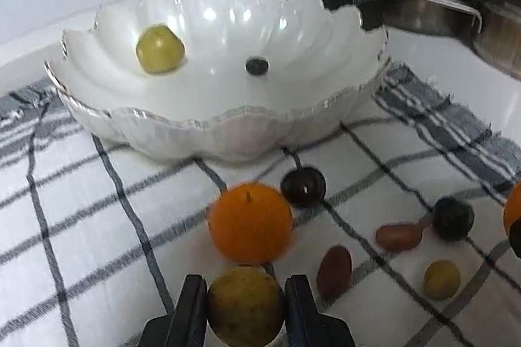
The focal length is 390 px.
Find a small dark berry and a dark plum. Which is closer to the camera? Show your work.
Small dark berry: at (256, 67), depth ≈ 35.2 cm
Dark plum: at (303, 187), depth ≈ 23.8 cm
Compare the depths: 23.8 < 35.2
Answer: dark plum
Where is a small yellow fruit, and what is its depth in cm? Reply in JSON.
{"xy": [442, 279], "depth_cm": 18.6}
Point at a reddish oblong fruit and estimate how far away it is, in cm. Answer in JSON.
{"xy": [399, 237], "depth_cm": 21.5}
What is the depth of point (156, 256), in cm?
22.2
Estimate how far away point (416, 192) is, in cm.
25.6
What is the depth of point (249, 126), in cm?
21.2
